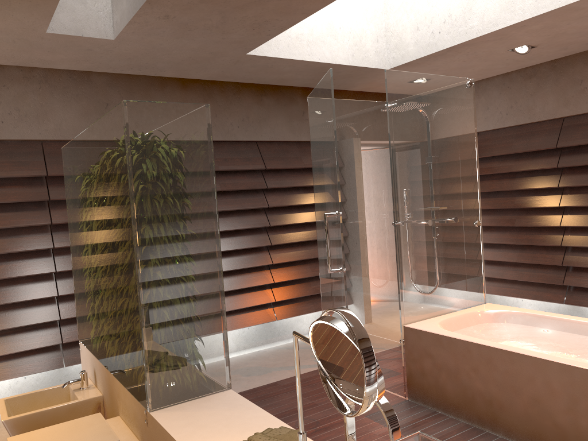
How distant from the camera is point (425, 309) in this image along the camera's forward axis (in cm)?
353

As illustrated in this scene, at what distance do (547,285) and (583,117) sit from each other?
167cm

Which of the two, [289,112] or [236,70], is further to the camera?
[289,112]

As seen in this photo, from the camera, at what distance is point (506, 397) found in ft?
9.11

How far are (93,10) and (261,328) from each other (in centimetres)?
327

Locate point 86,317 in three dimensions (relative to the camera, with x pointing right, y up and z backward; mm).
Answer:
(-1170, -547, -2878)

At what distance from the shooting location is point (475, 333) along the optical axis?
133 inches

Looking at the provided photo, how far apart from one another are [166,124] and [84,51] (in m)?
1.93

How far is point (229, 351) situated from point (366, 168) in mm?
2220

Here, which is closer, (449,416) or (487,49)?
(449,416)

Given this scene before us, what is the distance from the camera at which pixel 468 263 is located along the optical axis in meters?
3.79

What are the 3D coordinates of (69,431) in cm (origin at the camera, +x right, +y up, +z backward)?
(-96, -90, -217)

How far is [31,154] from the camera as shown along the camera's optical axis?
3.99 m

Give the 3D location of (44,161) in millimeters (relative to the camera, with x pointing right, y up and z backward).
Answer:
(-2015, 475, -4113)

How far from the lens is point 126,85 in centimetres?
437

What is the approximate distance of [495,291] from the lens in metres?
5.59

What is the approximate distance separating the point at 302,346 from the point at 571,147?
10.4 feet

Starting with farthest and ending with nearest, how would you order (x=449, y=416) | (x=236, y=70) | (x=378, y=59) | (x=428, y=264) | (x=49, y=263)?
(x=378, y=59)
(x=236, y=70)
(x=49, y=263)
(x=428, y=264)
(x=449, y=416)

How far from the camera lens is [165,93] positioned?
455 centimetres

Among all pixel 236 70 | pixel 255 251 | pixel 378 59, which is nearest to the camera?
pixel 236 70

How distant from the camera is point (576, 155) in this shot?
477 centimetres

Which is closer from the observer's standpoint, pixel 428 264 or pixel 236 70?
pixel 428 264

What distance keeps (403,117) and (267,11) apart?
3.69 ft
